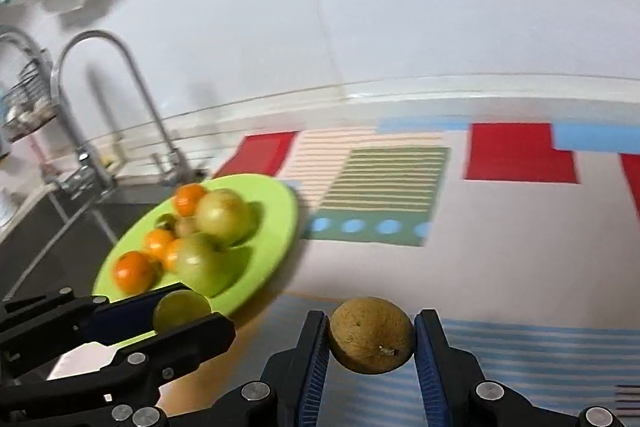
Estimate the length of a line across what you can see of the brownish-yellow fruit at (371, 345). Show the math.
True size ≈ 2.4 cm
Endpoints: (371, 297), (371, 375)
Apparent size = 375 − 297 = 78 px
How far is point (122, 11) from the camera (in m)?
0.412
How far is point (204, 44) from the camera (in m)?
0.425
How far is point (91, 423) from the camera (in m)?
0.063
